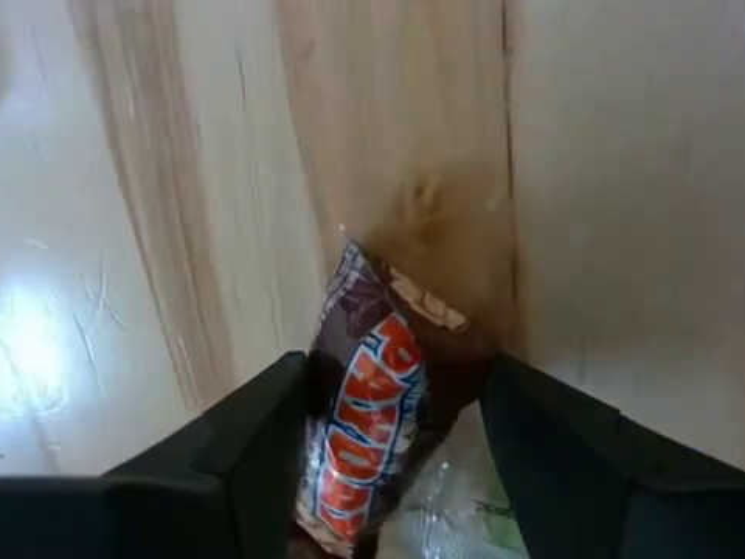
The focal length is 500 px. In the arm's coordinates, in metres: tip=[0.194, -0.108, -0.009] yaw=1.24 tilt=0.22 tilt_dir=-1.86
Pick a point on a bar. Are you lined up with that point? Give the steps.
Bar: pixel (370, 418)
Spot straight below the gripper: (397, 371)
Error right in the picture ≈ -0.003 m
Error up in the picture ≈ -0.002 m
Picture right, in the arm's axes = (cos(yaw), sin(yaw)) = (cos(1.24), sin(1.24)) = (0.325, 0.946)
Picture up, in the arm's axes = (-sin(yaw), cos(yaw)) = (-0.946, 0.325)
Move = error right · picture right + error up · picture up = -0.003 · (0.325, 0.946) + (-0.002) · (-0.946, 0.325) = (0.001, -0.003) m
Goal = tip + move = (0.194, -0.108) + (0.001, -0.003) = (0.195, -0.111) m
Distance to move = √(0.001² + (-0.003)²) = 0.003 m
Lined up (within 0.02 m)? 0.003 < 0.02, so yes
